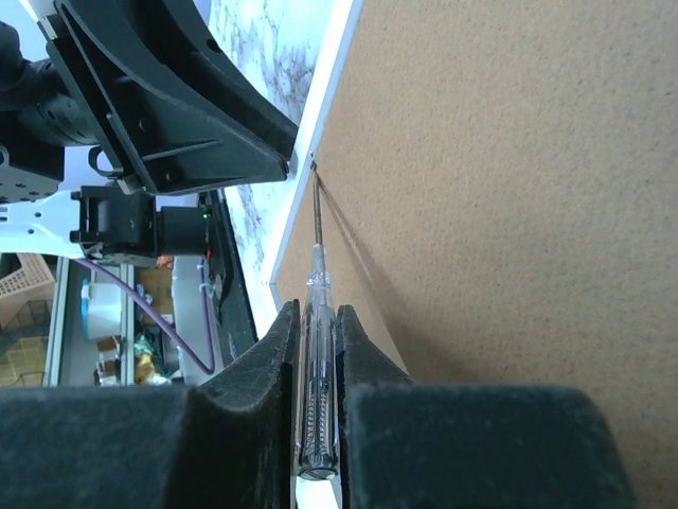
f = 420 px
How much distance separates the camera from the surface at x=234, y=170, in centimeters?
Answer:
21.8 centimeters
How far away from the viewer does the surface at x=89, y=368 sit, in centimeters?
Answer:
223.1 centimeters
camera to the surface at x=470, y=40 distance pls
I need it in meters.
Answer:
0.113 meters
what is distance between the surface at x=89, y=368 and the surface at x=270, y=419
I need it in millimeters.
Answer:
2625 millimeters
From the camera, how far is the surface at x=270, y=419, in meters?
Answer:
0.062 meters
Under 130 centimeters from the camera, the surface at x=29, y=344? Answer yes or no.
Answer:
no
